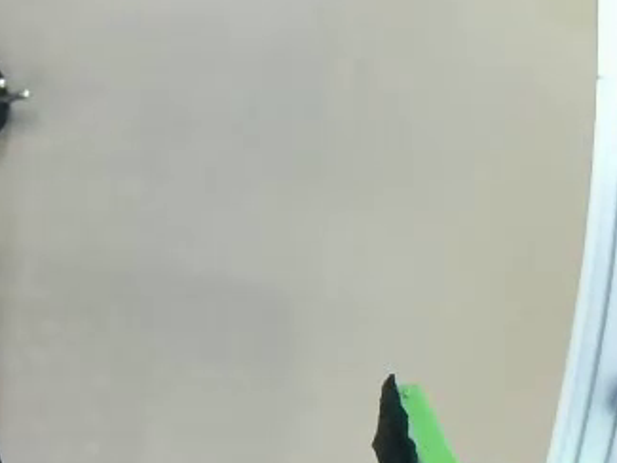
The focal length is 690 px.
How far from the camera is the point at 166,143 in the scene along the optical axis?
12.93 inches

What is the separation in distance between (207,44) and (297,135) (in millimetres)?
64

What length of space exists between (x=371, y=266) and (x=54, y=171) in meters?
0.16

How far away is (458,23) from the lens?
1.142 ft

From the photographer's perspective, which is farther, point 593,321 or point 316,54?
point 593,321

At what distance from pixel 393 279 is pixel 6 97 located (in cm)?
20.8

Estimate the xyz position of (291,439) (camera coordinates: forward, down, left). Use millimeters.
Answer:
(332, 103, 7)

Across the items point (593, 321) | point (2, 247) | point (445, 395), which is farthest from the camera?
point (593, 321)

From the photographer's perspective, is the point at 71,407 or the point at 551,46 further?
the point at 551,46

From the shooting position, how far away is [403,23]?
0.34 m

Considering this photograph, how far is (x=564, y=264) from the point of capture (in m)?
0.35

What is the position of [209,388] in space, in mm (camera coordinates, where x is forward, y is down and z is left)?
(328, 77, 47)

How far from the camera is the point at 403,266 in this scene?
0.34 m

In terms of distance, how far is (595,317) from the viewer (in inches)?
19.93

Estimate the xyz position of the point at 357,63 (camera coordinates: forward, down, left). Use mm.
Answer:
(341, -84, -26)

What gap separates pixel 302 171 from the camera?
1.103 ft

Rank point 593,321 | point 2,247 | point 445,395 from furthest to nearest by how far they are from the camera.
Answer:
point 593,321
point 445,395
point 2,247

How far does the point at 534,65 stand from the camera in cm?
35.3

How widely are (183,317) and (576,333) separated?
323 millimetres

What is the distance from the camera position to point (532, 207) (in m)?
0.35

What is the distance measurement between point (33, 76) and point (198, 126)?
0.290 feet

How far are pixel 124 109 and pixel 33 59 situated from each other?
0.06 metres
